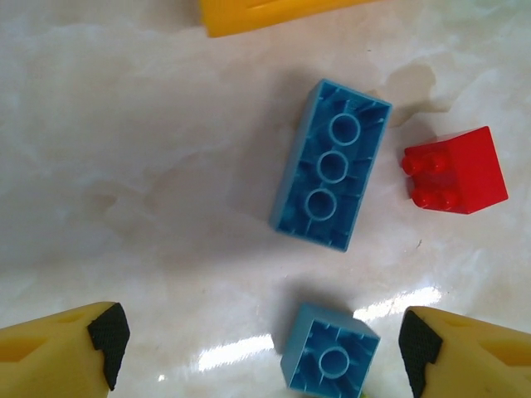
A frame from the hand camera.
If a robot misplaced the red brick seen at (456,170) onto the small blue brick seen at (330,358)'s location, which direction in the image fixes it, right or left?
Right.
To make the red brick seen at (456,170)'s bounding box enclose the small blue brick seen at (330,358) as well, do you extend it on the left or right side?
Left.
